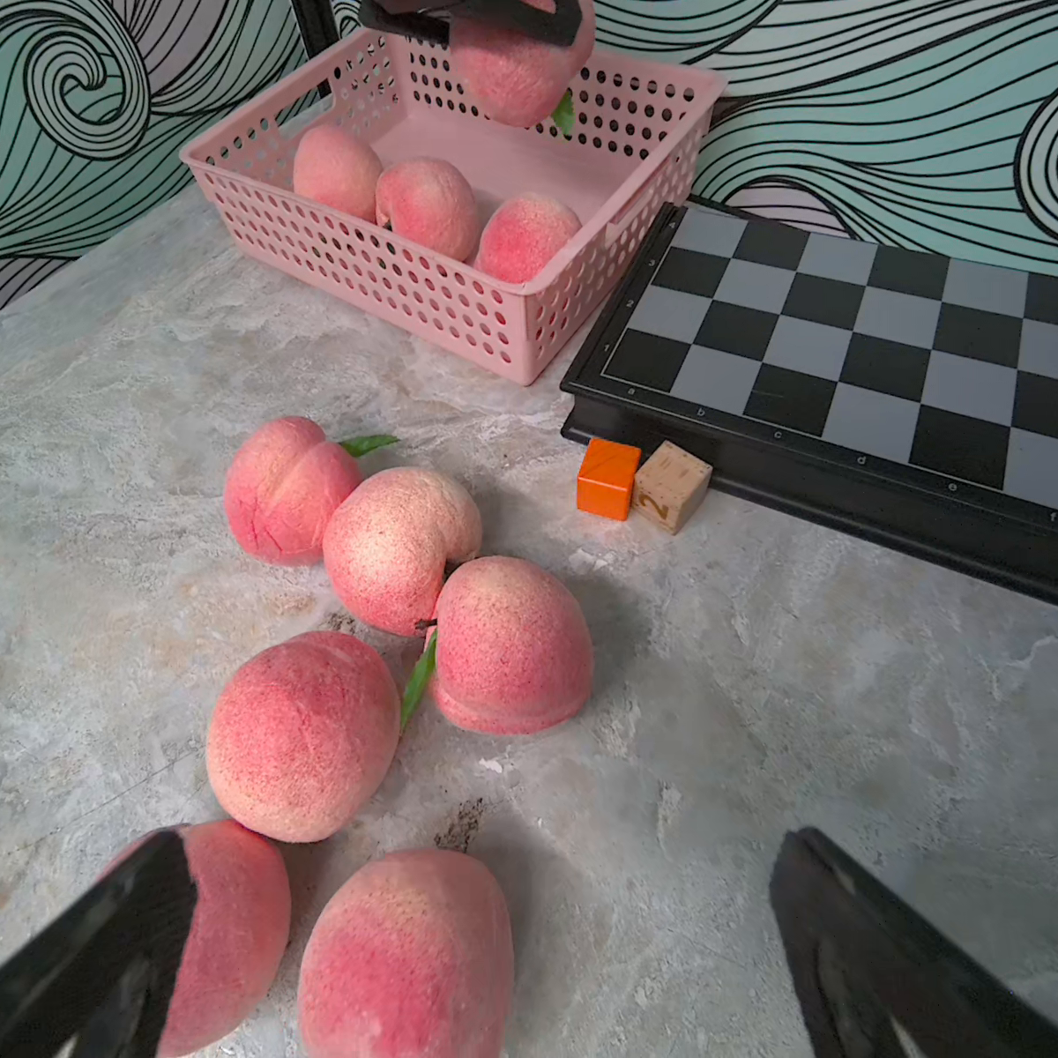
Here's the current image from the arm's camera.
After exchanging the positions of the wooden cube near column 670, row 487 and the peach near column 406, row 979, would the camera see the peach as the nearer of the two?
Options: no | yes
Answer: no
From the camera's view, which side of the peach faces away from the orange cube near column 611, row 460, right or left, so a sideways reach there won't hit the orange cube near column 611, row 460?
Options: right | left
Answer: left
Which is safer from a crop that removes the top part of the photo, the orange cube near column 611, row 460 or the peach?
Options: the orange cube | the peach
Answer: the peach
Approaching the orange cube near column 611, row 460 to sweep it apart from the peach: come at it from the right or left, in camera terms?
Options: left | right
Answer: left
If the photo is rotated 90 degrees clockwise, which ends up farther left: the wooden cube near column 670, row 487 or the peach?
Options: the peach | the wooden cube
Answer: the peach
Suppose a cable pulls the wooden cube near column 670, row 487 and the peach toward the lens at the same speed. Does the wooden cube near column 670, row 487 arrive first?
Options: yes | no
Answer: no
